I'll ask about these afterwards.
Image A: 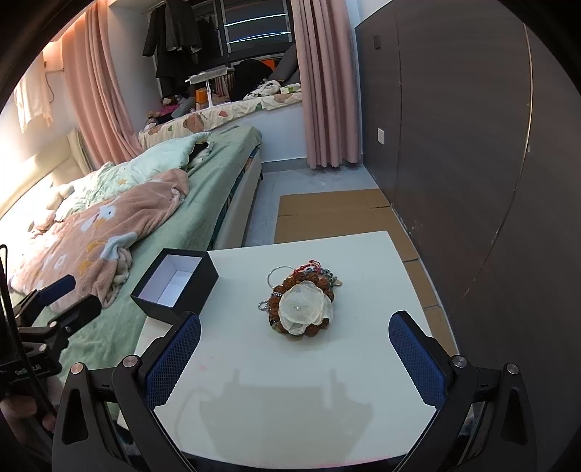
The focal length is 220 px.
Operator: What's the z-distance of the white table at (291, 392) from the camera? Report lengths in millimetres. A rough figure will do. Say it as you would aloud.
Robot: Two hundred twenty-five millimetres.
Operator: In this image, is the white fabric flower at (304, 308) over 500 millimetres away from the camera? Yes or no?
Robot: No.
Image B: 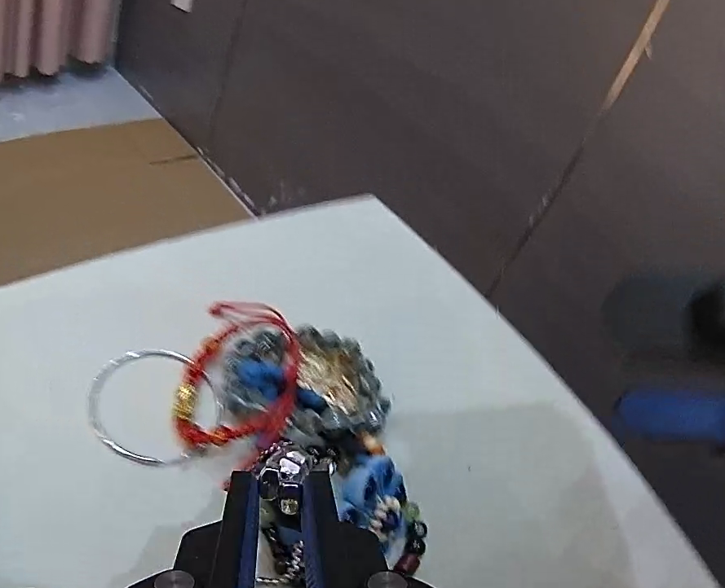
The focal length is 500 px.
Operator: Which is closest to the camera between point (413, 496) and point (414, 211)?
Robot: Point (413, 496).
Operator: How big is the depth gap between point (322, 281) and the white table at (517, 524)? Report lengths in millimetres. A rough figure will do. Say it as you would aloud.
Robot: Sixty-three millimetres.
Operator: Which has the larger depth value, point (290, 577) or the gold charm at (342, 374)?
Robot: The gold charm at (342, 374).
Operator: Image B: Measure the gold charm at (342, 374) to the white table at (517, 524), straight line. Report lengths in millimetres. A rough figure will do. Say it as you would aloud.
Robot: One hundred two millimetres.
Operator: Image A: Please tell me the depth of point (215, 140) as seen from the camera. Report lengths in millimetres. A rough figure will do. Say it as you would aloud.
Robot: One thousand two hundred forty millimetres.
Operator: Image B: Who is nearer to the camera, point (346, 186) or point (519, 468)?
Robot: Point (519, 468).
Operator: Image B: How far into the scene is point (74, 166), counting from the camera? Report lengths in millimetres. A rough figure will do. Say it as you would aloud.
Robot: Nine hundred eighty millimetres.
